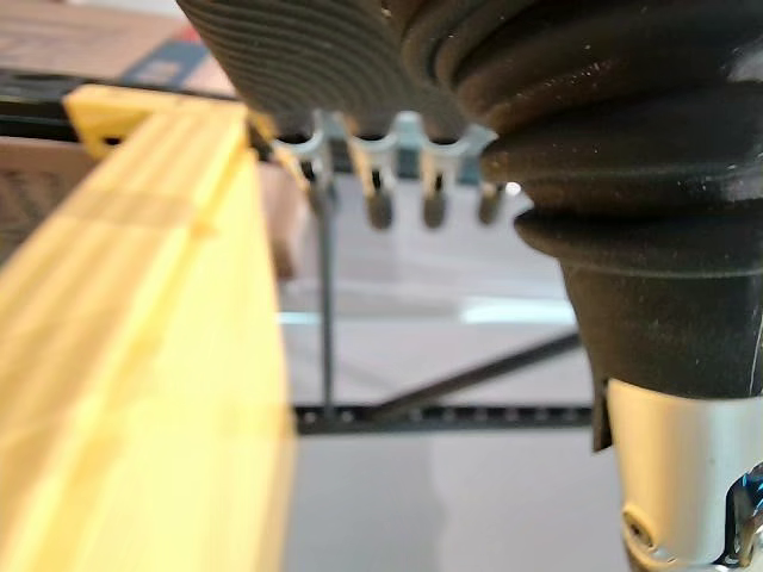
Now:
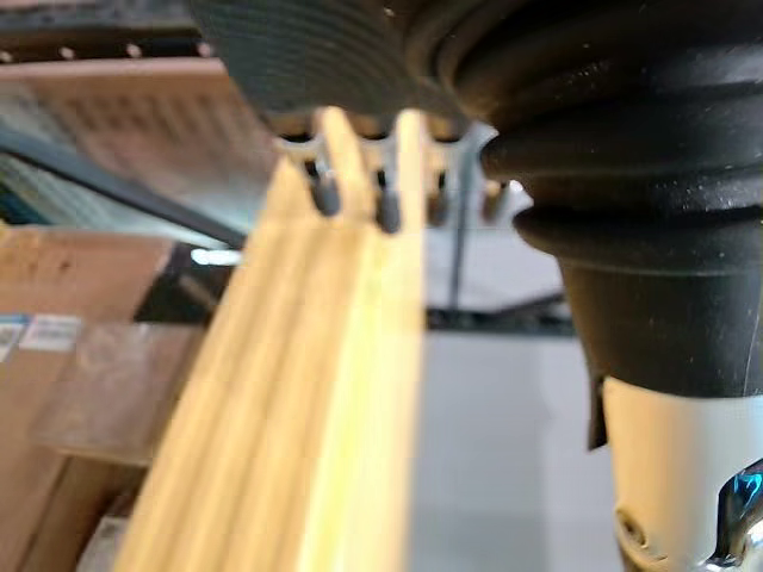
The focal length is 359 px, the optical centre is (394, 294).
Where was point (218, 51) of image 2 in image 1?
on the gripper
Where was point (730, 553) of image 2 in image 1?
on the gripper
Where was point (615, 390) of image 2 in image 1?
on the gripper
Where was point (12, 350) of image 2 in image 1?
out of view
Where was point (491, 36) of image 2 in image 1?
on the gripper
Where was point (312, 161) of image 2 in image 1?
on the gripper
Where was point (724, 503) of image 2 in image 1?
on the gripper
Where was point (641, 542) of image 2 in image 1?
on the gripper
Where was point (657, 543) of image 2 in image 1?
on the gripper
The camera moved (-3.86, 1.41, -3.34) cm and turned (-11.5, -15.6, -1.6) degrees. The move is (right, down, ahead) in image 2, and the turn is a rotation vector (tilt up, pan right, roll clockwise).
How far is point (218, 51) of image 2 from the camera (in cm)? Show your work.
Same point in image 1: it moves with the camera, so can't triangulate
Depth by eye ≈ 8.1 cm
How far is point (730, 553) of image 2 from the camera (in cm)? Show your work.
Same point in image 1: it moves with the camera, so can't triangulate
Depth by eye ≈ 6.8 cm
